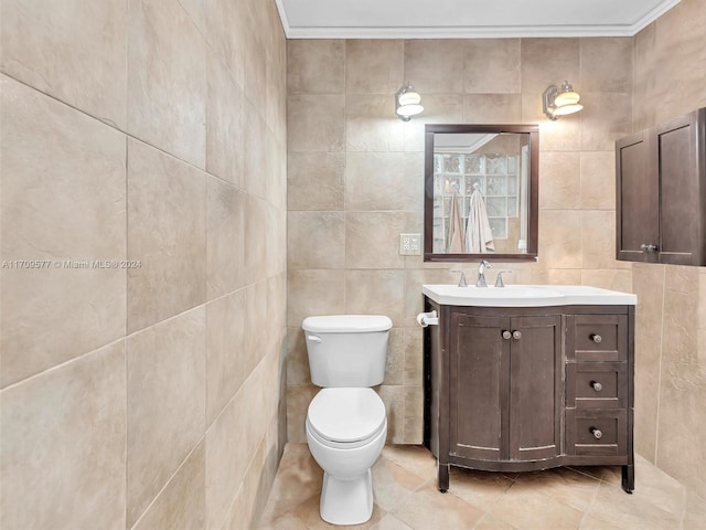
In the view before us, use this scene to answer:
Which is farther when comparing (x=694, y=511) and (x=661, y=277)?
(x=661, y=277)

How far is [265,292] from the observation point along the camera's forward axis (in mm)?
1704

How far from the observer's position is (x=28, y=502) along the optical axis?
460mm

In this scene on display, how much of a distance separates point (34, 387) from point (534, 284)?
234cm

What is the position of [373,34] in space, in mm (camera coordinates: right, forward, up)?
(119, 2211, 1338)

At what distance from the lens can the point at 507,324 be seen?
5.90 feet

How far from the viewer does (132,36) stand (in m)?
0.67

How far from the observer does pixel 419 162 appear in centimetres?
226

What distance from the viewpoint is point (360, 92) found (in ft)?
7.34

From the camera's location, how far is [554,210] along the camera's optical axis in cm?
228

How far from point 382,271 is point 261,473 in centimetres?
121

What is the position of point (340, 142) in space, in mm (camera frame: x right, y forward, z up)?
(-75, 2248, 721)

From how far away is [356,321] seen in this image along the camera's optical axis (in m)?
2.07

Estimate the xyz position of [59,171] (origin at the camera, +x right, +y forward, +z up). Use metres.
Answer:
(-0.39, 0.51, 0.12)

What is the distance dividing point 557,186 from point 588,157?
0.24 meters

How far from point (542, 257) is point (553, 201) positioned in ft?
1.12

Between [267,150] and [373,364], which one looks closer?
[267,150]

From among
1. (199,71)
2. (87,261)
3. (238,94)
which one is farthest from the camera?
(238,94)

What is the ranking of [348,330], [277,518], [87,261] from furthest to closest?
[348,330]
[277,518]
[87,261]

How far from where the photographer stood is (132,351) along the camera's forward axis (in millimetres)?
682

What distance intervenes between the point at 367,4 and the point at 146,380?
2.10 meters

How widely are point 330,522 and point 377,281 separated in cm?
122

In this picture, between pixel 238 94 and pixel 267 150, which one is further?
pixel 267 150
